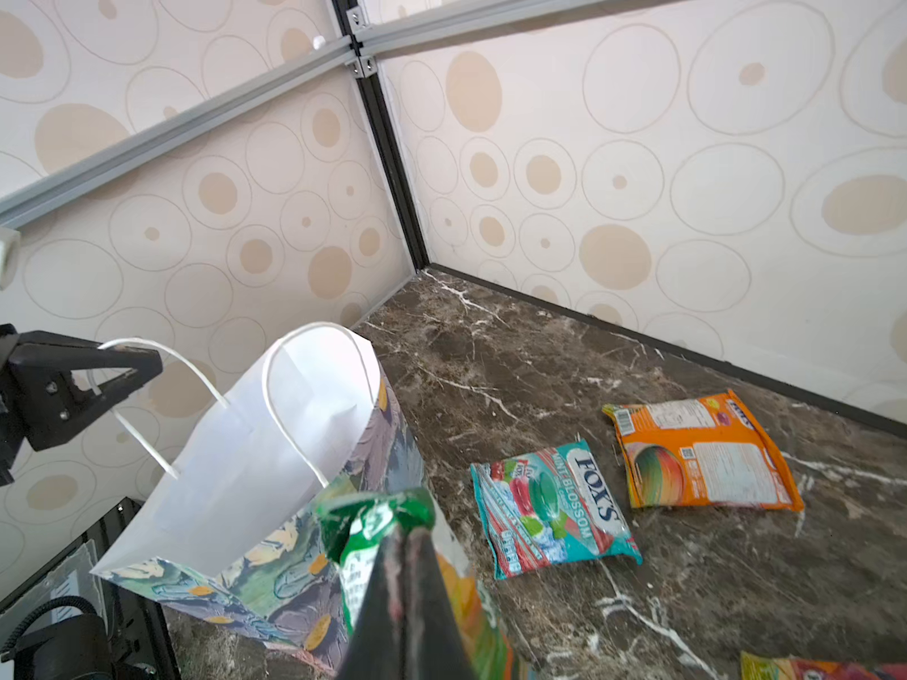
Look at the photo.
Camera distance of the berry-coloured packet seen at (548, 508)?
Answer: around 0.422 m
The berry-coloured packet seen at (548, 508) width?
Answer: around 0.143 m
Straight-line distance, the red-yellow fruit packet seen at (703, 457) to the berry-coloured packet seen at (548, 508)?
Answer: around 0.175 m
